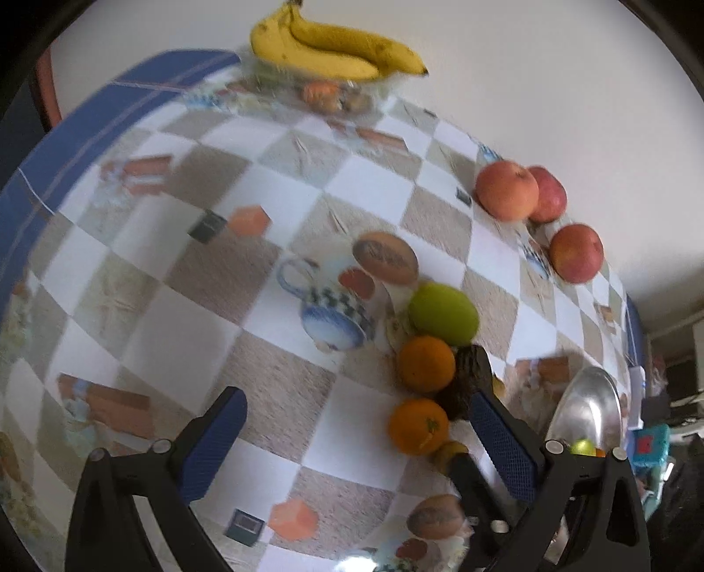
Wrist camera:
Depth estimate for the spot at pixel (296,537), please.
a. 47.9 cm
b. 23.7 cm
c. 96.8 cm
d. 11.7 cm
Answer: d. 11.7 cm
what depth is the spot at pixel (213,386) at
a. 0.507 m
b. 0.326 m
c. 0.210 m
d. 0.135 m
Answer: d. 0.135 m
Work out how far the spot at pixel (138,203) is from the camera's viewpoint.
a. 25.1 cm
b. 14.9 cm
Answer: b. 14.9 cm
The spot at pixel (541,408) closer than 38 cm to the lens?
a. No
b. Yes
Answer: b. Yes
